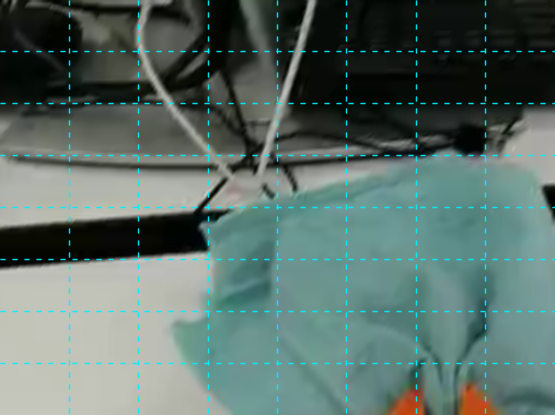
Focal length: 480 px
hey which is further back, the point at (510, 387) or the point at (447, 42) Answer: The point at (447, 42)
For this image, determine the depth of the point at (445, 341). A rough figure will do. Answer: 0.18 m
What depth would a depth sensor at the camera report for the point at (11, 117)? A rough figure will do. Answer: 0.43 m
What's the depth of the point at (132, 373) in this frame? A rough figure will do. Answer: 0.25 m
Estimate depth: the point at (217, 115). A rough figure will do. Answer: 0.35 m
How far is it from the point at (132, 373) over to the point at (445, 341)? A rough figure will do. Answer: 0.15 m
